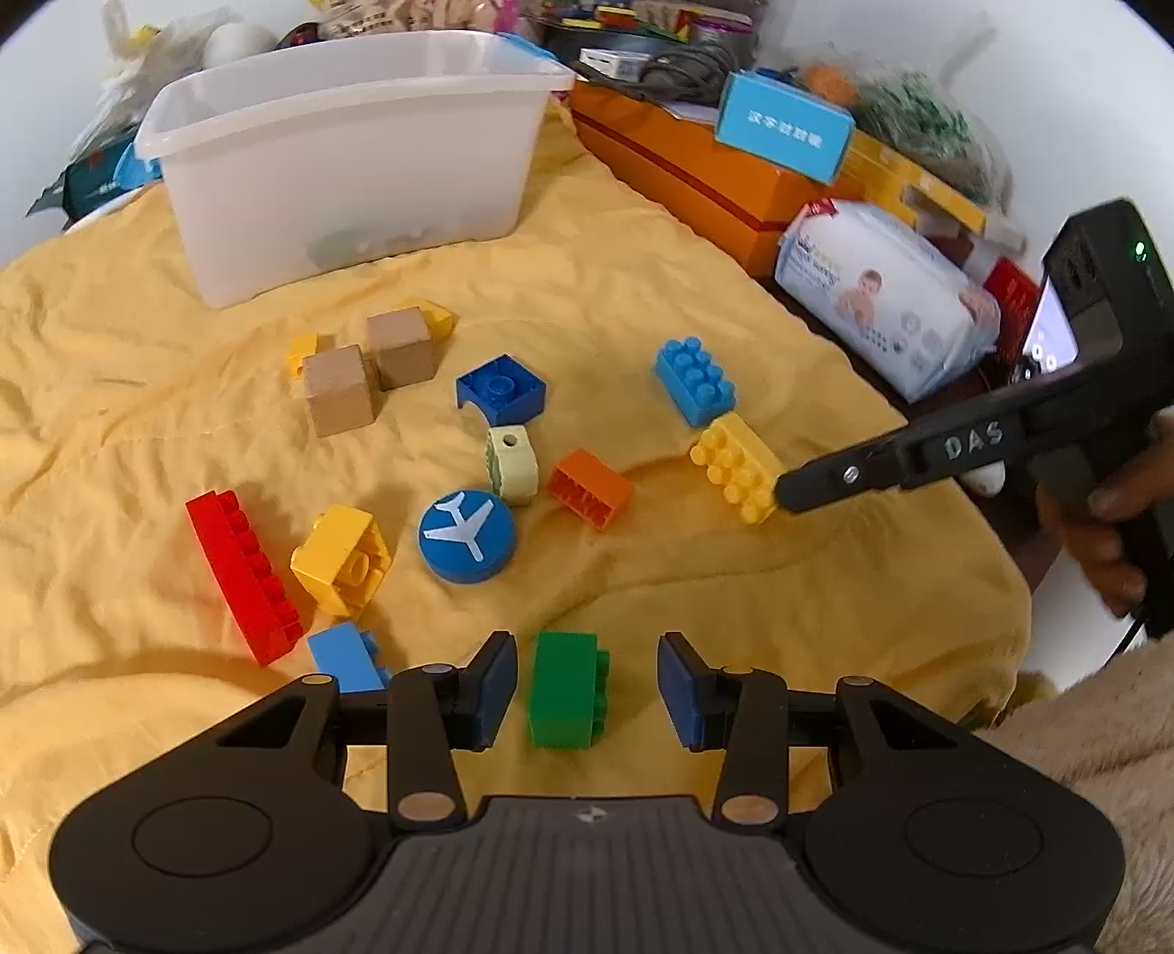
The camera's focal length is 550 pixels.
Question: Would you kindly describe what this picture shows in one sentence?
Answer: Colourful toy bricks and blocks are scattered on a yellow cloth in front of a translucent white plastic bin, with a black gripper in the foreground and another hand-held one at the right.

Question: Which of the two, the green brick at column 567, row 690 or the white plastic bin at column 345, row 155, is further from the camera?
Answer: The white plastic bin.

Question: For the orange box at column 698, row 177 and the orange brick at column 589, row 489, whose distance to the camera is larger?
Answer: The orange box.

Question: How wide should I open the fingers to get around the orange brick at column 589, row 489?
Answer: Approx. 0.032 metres.

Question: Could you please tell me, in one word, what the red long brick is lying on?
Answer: Cloth

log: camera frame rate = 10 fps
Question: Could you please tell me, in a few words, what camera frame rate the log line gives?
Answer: 10 fps

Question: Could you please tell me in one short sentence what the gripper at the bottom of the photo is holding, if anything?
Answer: It doesn't appear to be holding anything, as its jaws are open.

